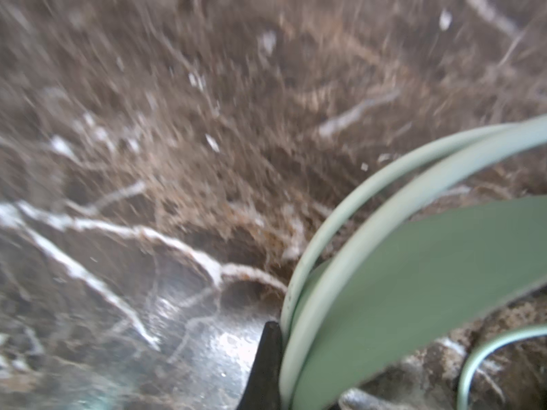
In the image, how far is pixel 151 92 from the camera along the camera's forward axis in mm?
109

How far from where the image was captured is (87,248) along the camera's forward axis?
115 mm

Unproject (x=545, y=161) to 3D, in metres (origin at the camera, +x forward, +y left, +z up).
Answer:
(0.106, -0.134, 0.020)

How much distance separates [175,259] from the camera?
114 mm

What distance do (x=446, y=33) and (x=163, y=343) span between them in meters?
0.195

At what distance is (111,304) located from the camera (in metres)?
0.116

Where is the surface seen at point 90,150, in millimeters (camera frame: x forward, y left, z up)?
(112, 85, 24)

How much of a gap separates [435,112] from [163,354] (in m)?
0.173

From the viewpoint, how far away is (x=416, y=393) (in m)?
0.116

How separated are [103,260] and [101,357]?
0.150 ft

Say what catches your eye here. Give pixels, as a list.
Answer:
- mint green headset (439, 270)

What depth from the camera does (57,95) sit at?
4.35 inches

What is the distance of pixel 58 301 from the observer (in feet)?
0.384

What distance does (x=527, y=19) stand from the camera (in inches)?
4.01

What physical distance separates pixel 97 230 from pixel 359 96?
13.8cm
